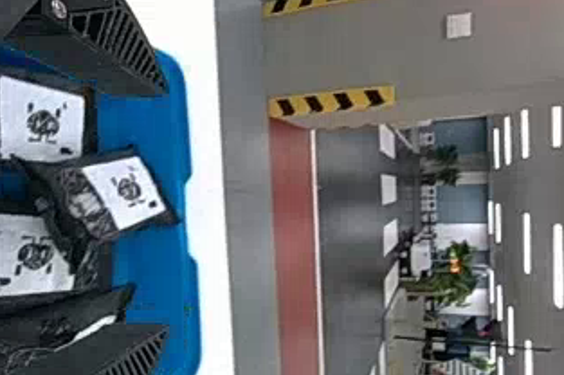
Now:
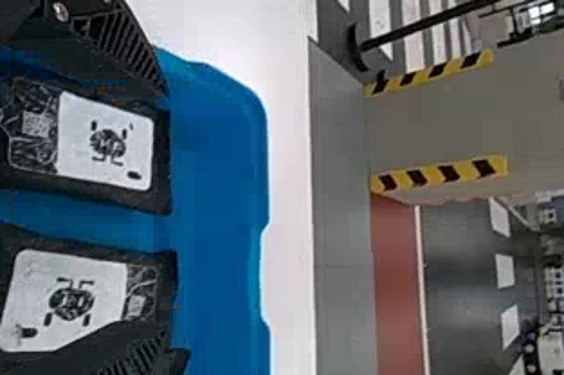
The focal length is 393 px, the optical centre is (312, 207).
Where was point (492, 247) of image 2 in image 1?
[379, 168]
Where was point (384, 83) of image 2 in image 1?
[284, 2]
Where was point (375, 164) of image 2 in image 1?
[274, 90]
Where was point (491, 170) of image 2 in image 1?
[380, 100]
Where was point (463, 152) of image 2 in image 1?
[357, 81]
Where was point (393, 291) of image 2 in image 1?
[290, 211]
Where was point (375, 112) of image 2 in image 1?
[275, 34]
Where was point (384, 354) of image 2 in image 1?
[282, 268]
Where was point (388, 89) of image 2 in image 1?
[287, 8]
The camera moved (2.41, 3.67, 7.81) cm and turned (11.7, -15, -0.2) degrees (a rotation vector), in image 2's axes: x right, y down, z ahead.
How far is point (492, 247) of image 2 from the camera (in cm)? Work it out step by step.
Same point in image 1: (379, 168)
Lens distortion: small
Corrected for the turn = (379, 168) rotated by (-11.7, 15, 0.2) degrees = (493, 250)
Parallax in y = 250 - 247 = 3 px, too small to triangulate
Depth by eye ~ 598.6 cm
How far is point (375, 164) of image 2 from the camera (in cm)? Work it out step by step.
Same point in image 1: (274, 90)
Lens distortion: small
Corrected for the turn = (274, 90) rotated by (-11.7, 15, 0.2) degrees = (378, 173)
Parallax in y = 173 - 164 = 9 px, too small to triangulate
Depth by eye ~ 245.5 cm
